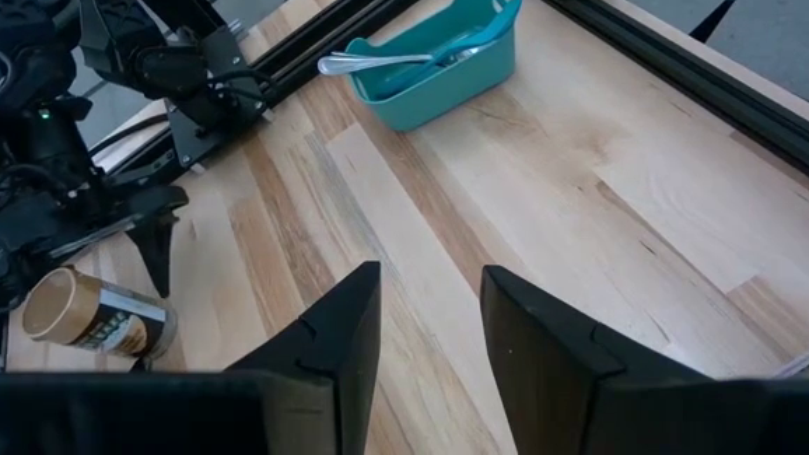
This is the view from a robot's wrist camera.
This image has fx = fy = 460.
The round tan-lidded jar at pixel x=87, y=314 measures 5.9 centimetres across.
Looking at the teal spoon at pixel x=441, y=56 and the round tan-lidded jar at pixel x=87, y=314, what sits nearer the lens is the round tan-lidded jar.
